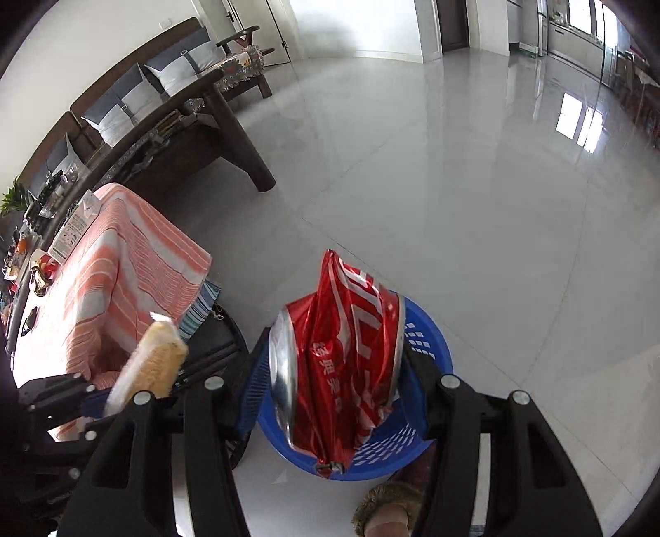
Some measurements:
The image puts point (278, 131) at a depth of 114.8 cm.
The camera depth at point (404, 134) is 90.3 cm.
From the lens, point (516, 387) is about 40.4 cm away.
In this image, the depth of point (203, 135) is roughly 84.1 cm.
Measured from the camera, the farther of point (214, 297) and point (408, 307) is point (214, 297).
The direct distance between point (408, 307) and point (278, 131) works out to 120.2 cm.
Seen from the camera, point (460, 375) lies at a depth of 45.7 cm.
Measured point to point, point (516, 387) and point (203, 135) are 131.6 cm apart.
